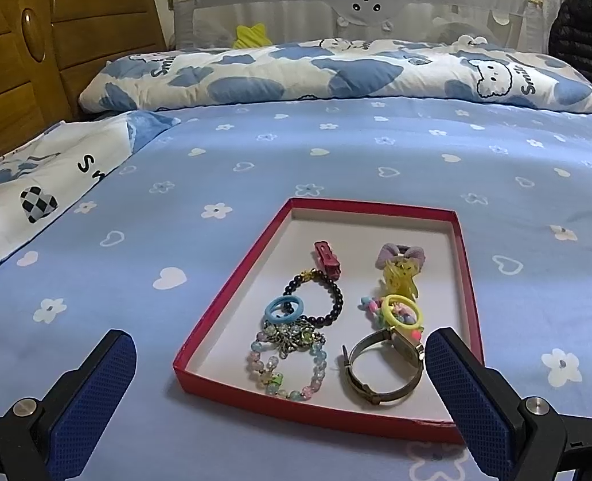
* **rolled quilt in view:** yes
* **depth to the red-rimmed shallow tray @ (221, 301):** 0.298 m
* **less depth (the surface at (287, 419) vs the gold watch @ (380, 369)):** the surface at (287, 419)
